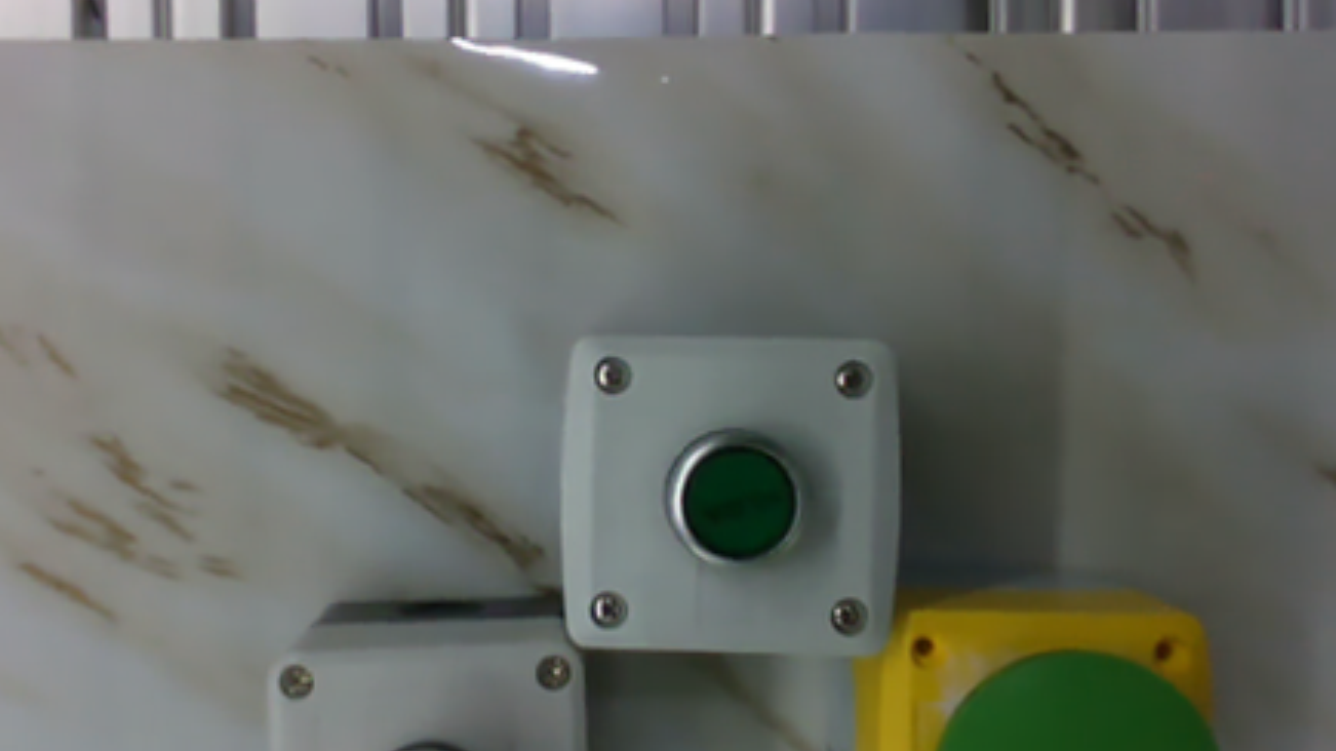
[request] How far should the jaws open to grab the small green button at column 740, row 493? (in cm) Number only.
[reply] 2.4
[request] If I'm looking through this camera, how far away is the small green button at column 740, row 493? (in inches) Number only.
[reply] 11.5
